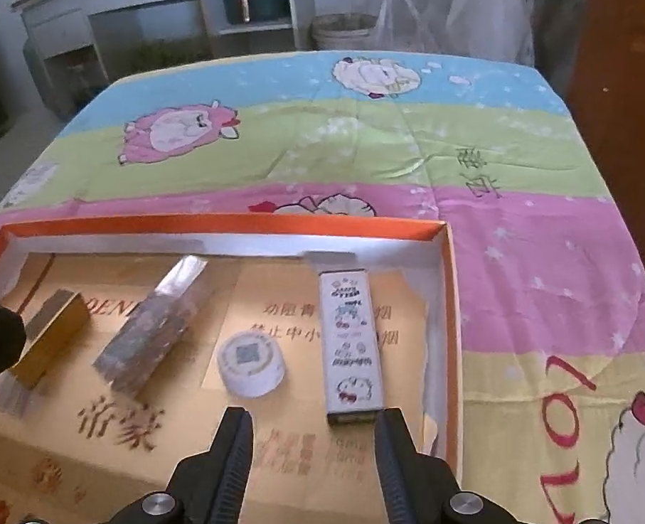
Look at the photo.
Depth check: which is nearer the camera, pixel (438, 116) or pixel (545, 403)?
pixel (545, 403)

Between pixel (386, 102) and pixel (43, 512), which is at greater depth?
pixel (386, 102)

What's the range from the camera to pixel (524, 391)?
18.4 cm

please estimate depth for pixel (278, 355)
19.0 cm

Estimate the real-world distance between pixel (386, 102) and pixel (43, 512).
39.3 cm

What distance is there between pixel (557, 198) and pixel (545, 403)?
15.9 cm

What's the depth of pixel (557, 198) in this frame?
27.5 cm

